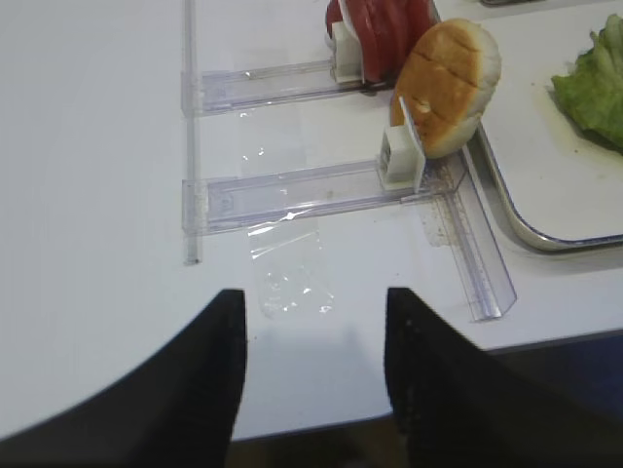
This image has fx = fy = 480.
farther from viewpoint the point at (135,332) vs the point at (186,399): The point at (135,332).
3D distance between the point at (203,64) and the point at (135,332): 8.5 in.
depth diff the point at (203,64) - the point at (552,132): 2.1 in.
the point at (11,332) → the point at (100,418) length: 10.4 in.
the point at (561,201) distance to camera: 12.0 in.
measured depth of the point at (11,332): 11.0 in.
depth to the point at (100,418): 2.5 in.
